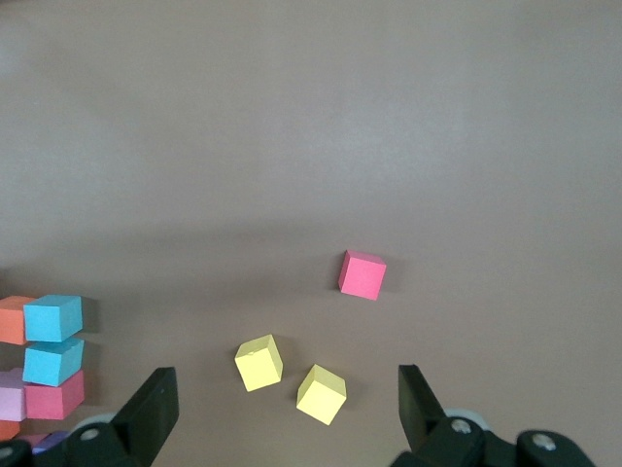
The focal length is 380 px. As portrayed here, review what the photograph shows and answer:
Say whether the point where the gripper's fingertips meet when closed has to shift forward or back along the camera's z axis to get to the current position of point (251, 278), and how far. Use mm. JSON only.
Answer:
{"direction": "forward", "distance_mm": 493}

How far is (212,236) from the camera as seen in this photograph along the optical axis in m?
0.65

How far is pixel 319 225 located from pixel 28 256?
0.51m

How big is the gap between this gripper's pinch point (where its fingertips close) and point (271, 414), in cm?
60.2

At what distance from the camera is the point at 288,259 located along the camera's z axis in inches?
25.61

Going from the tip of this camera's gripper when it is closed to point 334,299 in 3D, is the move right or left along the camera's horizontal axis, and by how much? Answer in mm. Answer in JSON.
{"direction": "right", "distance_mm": 49}

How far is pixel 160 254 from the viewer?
0.65 m

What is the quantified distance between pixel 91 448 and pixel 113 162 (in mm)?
627

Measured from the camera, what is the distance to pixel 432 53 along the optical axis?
0.60 meters

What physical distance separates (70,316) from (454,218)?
674 millimetres

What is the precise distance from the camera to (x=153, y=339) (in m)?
0.68

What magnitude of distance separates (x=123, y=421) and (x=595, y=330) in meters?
0.80

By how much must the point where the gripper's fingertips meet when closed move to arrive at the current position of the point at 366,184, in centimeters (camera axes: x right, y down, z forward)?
(10.1, -14.4, 46.7)

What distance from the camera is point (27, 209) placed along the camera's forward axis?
64.3cm

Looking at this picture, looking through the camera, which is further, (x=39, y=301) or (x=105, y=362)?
(x=105, y=362)

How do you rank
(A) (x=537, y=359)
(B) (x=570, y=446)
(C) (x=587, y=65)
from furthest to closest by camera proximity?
(A) (x=537, y=359) > (C) (x=587, y=65) > (B) (x=570, y=446)

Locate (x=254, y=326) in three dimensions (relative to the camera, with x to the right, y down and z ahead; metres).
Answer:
(-0.105, 0.163, 0.670)

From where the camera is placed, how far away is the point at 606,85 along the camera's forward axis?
23.76 inches

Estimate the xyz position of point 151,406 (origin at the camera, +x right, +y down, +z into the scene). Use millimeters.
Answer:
(-54, 58, 125)

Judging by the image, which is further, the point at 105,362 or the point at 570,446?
the point at 105,362

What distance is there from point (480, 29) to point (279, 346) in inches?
24.66

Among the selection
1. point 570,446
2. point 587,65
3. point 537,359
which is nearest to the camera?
point 570,446

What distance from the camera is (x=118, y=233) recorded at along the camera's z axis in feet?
2.12

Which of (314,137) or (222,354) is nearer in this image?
(314,137)

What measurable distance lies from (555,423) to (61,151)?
1006 millimetres

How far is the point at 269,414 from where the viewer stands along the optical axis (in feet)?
2.28

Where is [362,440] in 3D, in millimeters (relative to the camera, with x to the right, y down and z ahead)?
(94, 385, 701)
